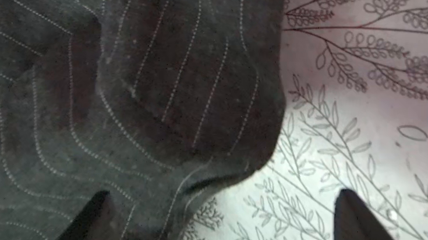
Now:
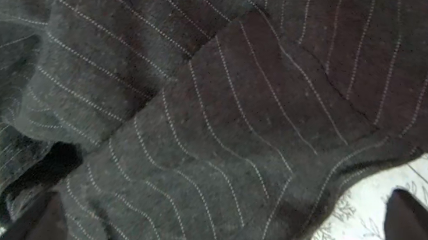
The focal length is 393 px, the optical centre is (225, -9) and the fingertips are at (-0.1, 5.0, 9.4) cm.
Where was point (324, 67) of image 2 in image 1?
[130, 89]
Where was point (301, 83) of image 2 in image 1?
[101, 113]
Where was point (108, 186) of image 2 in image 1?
out of view
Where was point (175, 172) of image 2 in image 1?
[3, 224]
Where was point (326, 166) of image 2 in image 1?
[169, 188]
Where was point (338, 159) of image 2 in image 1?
[179, 179]
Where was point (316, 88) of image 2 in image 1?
[118, 117]
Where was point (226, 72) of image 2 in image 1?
[34, 108]
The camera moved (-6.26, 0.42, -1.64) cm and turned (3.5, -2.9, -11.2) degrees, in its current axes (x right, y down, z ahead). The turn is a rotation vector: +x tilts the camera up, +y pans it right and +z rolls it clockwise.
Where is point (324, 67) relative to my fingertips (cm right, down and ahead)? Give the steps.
Match in image 1: (130, 89)
Lens distortion: small
Corrected for the turn = (130, 89) rotated by (-3.5, 2.9, 11.2) degrees = (130, 95)
Parallax in x = 130 - 324 = -194 px
Pixels from centre = 130 - 225 = -95 px
Depth = (focal length * move right - pixels from centre * move ahead) / parallax = (393 * (-6.26) - (-95) * (-1.64)) / (-194) = (-2460.18 - 155.8) / (-194) = -2615.98 / (-194) = 13.5 cm
Right of the camera: about 3.4 cm
Down from the camera: about 2.4 cm
Offset = (right, down, depth) - fingertips = (3.4, 2.4, 13.5) - (-0.1, 5.0, 9.4) = (3.5, -2.6, 4.1) cm
Would closing now pinch that exact spot? no
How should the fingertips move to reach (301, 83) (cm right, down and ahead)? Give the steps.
Match in image 1: (101, 113)
Lens distortion: small
Corrected for the turn = (101, 113) rotated by (-3.5, 2.9, 11.2) degrees = (97, 113)
Parallax in x = 97 - 301 = -204 px
Pixels from centre = 97 - 225 = -128 px
Depth = (focal length * move right - pixels from centre * move ahead) / parallax = (393 * (-6.26) - (-128) * (-1.64)) / (-204) = (-2460.18 - 209.92) / (-204) = -2670.1 / (-204) = 13.1 cm
Right of the camera: about 2.5 cm
Down from the camera: about 2.9 cm
Offset = (right, down, depth) - fingertips = (2.5, 2.9, 13.1) - (-0.1, 5.0, 9.4) = (2.6, -2.1, 3.7) cm
Would closing now pinch that exact spot? no
